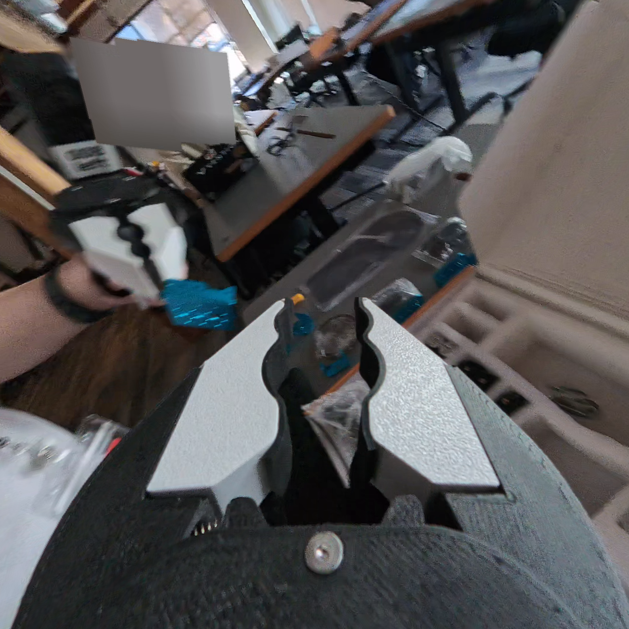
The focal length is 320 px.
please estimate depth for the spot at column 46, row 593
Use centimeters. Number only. 4.9
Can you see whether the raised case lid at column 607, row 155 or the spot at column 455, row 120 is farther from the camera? spot at column 455, row 120
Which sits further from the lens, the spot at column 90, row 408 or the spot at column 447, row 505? spot at column 90, row 408
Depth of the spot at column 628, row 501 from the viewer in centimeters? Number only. 20.5
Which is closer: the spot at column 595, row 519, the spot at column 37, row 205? spot at column 595, row 519
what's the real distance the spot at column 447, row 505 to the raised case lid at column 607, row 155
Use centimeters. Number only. 42.4
